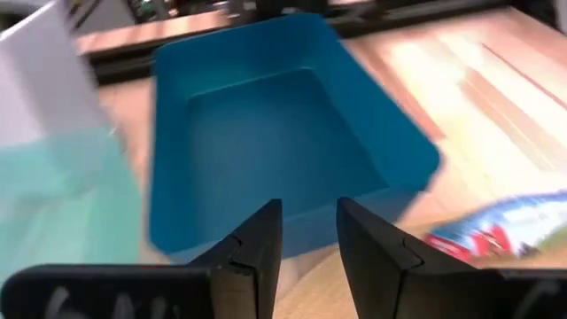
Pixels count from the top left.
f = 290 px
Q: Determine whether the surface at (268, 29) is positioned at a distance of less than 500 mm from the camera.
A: yes
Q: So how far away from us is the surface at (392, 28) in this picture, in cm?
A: roughly 42.7 cm
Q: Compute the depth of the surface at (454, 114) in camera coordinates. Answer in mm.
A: roughly 296 mm
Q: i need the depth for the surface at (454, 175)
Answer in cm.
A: roughly 24.7 cm
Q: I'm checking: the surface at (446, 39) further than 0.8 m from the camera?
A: no
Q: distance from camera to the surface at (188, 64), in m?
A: roughly 0.332 m
